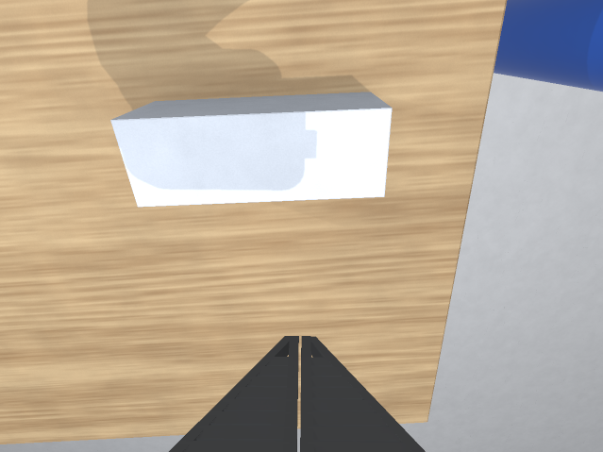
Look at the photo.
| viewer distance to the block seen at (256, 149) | 19 centimetres |
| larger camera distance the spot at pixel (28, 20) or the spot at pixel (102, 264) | the spot at pixel (102, 264) |
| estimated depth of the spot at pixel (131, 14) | 21 centimetres |
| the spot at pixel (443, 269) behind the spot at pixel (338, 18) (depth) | 9 centimetres |
